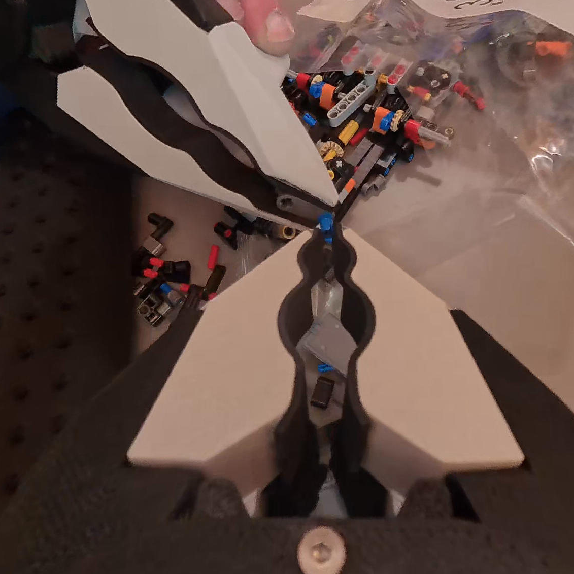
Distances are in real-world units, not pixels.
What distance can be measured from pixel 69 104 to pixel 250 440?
0.143 metres

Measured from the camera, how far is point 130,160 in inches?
6.22

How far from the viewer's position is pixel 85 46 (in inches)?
6.05

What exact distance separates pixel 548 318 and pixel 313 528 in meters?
0.197

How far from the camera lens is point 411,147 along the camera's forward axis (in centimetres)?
23.8

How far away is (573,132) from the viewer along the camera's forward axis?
0.217 meters

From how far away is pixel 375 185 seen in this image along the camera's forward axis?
0.805ft

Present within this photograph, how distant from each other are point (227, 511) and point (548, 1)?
0.268 m

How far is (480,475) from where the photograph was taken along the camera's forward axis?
0.200 feet

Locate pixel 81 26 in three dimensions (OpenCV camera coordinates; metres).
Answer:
(-0.070, -0.092, 0.147)

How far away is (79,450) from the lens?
0.228 ft

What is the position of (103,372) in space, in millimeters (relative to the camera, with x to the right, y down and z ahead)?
(-93, 43, 226)

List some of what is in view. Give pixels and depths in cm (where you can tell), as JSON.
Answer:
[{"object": "connector", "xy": [288, 202], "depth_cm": 14.5}, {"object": "black perforated mat", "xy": [24, 310], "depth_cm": 25.0}, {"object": "blue pin", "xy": [325, 221]}]

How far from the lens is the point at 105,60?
0.141 m
